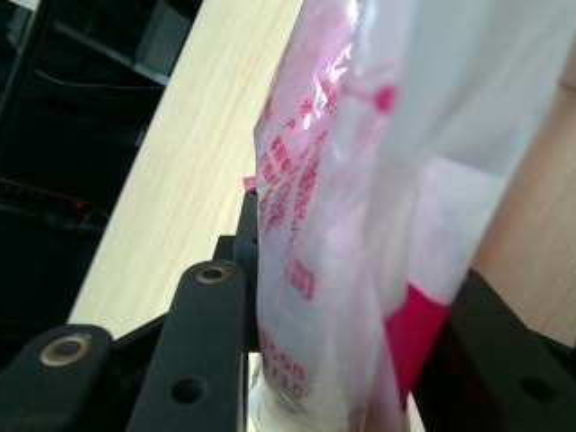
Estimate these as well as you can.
Say the depth of point 526,267. Measure in metres. -> Along the camera's viewing axis, point 526,267 is 0.139 metres out.
Work out how far point 123,74 is from point 229,20. Measure in metres. -> Going straight from point 123,74 to point 229,20 covers 1.641 metres.
What distance separates point 229,20 from the camera, in metres? -> Point 229,20 appears at a camera distance of 0.376 metres.
What's the camera's distance to point 454,310, in metres? -> The camera's distance to point 454,310 comes out to 0.070 metres.
Point 123,74 further away than point 42,247? (Y/N) -> Y
Less than 0.028 metres from the camera: is that where point 153,364 is? (Y/N) -> N
What's the depth of point 461,371 in this frame, in metres? -> Point 461,371 is at a depth of 0.061 metres.
